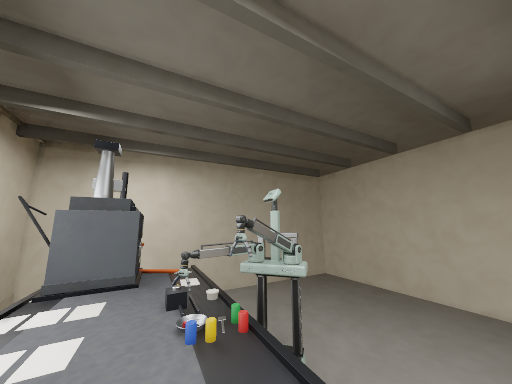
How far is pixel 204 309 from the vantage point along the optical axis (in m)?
1.42

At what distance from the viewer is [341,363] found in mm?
2064

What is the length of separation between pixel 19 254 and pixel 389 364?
5.28 metres

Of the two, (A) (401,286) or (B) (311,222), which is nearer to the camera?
(A) (401,286)

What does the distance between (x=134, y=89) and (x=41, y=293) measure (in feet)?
6.97

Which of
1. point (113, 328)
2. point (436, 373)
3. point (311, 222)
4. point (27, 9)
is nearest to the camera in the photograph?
point (113, 328)

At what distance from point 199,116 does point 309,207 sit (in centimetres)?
433.9

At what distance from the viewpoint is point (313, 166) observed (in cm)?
522.0

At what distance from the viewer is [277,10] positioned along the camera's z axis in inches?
52.95

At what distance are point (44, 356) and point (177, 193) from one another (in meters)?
3.55

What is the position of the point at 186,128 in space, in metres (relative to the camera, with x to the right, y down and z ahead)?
(-1.047, -0.956, 2.952)

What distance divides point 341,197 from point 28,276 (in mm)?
6616

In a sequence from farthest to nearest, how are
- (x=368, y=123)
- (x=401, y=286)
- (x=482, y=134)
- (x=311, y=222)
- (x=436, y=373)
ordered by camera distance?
(x=311, y=222) → (x=401, y=286) → (x=482, y=134) → (x=368, y=123) → (x=436, y=373)

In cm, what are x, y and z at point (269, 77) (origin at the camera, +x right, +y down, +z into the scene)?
(14.1, -119.9, 205.2)

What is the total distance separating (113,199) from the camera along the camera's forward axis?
2061 millimetres

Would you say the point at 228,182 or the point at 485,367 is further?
the point at 228,182

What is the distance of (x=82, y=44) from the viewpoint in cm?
164.2

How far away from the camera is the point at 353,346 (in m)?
2.35

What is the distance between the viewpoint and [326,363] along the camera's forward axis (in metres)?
2.07

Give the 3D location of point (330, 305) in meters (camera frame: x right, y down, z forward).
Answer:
(1.346, 2.051, 3.542)

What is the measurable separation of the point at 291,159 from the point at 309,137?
46.45 inches

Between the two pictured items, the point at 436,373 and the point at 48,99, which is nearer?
the point at 436,373

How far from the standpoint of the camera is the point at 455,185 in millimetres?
3472
